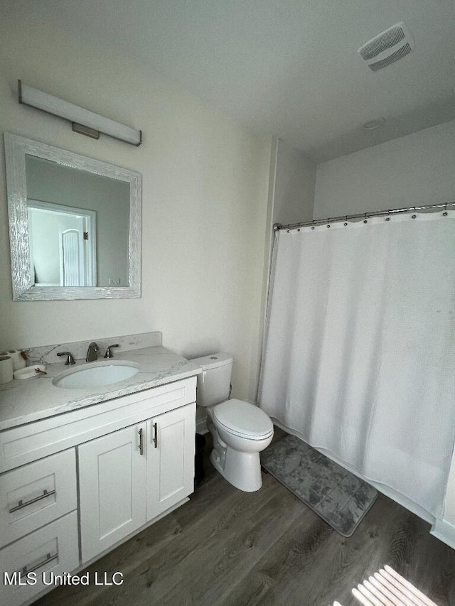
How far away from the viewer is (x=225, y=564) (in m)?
1.13

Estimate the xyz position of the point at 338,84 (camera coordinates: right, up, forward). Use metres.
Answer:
(0.67, 1.32, 1.44)

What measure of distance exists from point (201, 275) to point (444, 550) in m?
2.09

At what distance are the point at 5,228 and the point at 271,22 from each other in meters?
1.58

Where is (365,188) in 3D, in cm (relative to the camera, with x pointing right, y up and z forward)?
(121, 101, 210)

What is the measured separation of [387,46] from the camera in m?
1.20

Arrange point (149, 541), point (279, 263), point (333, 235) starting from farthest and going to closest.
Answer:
point (279, 263)
point (333, 235)
point (149, 541)

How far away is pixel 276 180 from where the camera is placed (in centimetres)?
204

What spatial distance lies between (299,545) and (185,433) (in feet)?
2.66

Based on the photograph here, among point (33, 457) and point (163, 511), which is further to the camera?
point (163, 511)

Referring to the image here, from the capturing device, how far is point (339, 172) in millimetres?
2256

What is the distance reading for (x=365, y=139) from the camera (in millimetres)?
1952

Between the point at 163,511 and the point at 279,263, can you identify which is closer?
the point at 163,511

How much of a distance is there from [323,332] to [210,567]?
1.47 m

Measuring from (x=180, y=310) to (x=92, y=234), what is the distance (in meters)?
0.74

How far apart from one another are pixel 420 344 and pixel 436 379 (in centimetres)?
20

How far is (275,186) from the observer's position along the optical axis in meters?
2.03

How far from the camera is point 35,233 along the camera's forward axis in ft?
3.90

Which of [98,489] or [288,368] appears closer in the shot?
[98,489]

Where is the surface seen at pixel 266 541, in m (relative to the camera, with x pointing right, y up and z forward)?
(0.20, -1.24, 1.23)

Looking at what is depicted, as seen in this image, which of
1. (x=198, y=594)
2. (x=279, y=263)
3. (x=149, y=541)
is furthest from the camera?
(x=279, y=263)

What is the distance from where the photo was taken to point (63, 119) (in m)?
1.19

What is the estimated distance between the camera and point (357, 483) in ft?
5.33
